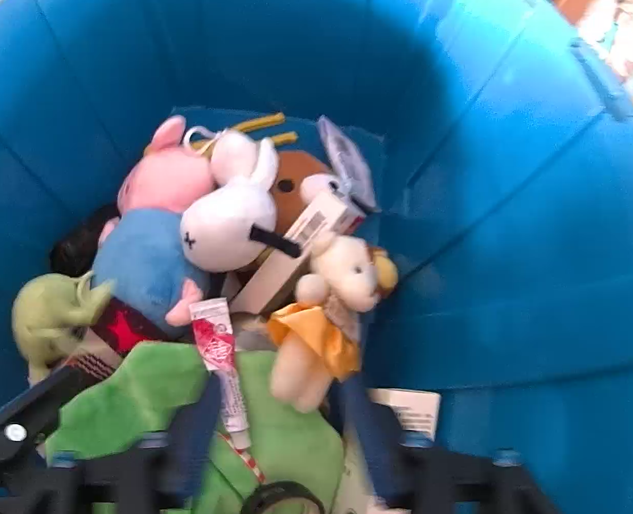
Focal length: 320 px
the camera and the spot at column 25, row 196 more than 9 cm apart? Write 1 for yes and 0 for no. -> 1
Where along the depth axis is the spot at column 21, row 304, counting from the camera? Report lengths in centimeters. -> 13.7 cm or so.
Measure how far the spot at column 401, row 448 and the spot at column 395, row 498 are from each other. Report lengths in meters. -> I'd say 0.016 m.
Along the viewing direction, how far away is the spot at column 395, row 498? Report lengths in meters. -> Looks like 0.059 m.
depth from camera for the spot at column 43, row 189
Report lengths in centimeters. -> About 16.5 cm from the camera.
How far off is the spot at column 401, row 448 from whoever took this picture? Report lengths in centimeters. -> Estimated at 7.3 cm.
